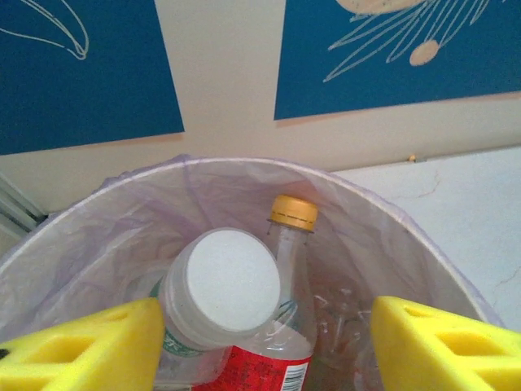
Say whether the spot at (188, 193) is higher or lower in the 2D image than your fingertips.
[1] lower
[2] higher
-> [2] higher
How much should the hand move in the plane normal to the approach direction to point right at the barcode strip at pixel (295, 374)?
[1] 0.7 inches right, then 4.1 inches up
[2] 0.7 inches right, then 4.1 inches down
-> [2] 0.7 inches right, then 4.1 inches down
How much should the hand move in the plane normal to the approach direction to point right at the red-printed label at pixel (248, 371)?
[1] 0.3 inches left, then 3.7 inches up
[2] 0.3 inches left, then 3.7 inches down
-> [2] 0.3 inches left, then 3.7 inches down
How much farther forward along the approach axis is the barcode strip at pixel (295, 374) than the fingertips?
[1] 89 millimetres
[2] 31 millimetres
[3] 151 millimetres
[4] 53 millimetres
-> [4] 53 millimetres
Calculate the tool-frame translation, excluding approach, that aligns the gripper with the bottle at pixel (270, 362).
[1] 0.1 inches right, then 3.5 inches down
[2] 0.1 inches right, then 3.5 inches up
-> [1] 0.1 inches right, then 3.5 inches down
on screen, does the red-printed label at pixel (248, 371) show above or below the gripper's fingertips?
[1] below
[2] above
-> [1] below
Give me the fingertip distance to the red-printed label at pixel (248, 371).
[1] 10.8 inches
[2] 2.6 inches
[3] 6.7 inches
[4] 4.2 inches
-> [4] 4.2 inches
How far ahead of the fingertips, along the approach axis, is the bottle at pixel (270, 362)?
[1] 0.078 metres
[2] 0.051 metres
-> [2] 0.051 metres
